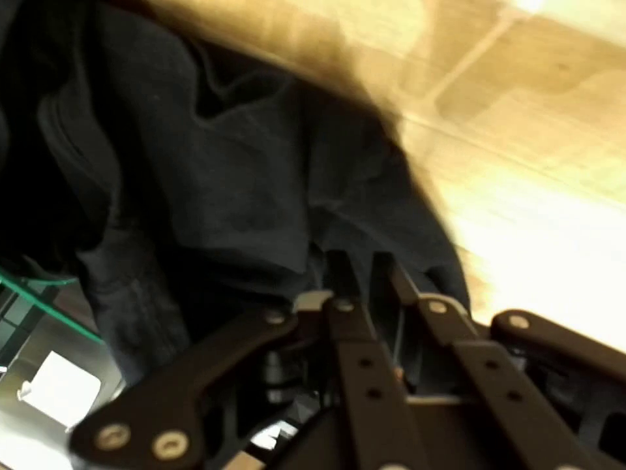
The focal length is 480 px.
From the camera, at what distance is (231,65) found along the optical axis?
0.573 feet

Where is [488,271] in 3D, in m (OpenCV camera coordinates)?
(0.088, 0.018, 0.249)

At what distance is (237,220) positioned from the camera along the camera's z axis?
7.58 inches

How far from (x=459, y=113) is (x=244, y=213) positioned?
3.40 inches

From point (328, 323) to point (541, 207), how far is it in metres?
0.11

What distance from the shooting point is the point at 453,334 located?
0.12 m

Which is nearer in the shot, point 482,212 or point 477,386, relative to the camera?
point 477,386

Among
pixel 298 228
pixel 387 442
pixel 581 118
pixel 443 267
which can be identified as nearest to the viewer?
pixel 387 442

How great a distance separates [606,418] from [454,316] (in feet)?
0.12

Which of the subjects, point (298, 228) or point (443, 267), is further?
point (443, 267)

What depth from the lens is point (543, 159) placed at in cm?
16.2

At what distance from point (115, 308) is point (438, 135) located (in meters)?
0.14

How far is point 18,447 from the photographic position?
162.1 centimetres

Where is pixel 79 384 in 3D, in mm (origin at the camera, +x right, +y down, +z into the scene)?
(-841, 539, 1664)

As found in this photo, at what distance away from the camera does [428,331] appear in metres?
0.12

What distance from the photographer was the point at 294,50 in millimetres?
164

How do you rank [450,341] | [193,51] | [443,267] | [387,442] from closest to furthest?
[387,442] → [450,341] → [193,51] → [443,267]

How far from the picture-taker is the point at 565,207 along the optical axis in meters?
0.18

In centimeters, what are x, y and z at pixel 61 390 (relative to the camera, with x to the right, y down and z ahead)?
(-90.7, 56.0, 166.3)

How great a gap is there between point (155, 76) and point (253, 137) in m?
0.04

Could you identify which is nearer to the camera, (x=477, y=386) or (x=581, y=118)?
(x=477, y=386)

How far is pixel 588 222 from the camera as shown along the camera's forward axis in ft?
0.60
